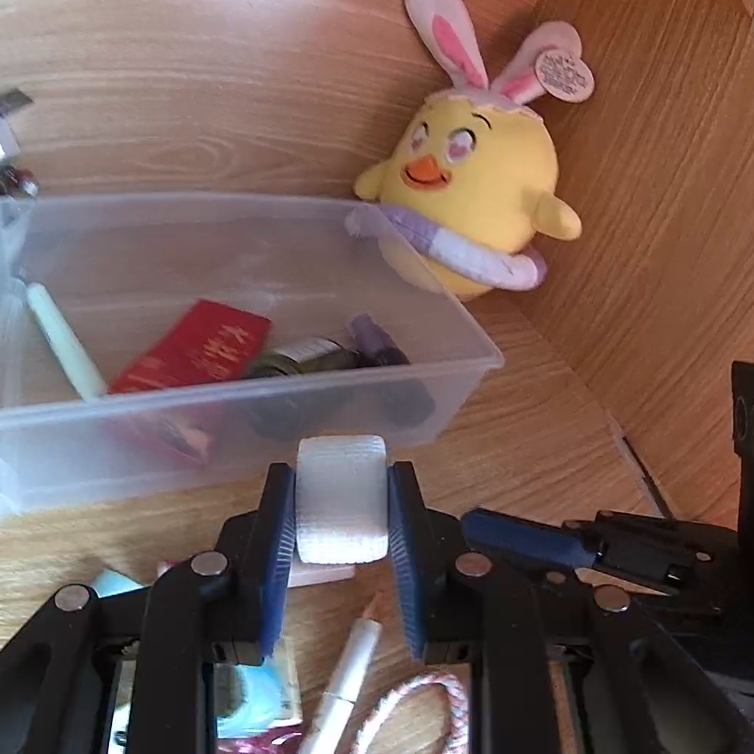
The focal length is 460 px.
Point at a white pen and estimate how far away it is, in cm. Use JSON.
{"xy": [316, 753], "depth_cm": 12.6}
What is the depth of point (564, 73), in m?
0.302
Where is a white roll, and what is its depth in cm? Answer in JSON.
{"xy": [341, 497], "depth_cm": 12.1}
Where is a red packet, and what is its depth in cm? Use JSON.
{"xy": [213, 342], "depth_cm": 26.7}
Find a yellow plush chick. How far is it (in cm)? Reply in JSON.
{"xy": [474, 163], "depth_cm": 30.4}
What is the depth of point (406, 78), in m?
0.361
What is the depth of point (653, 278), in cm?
29.9
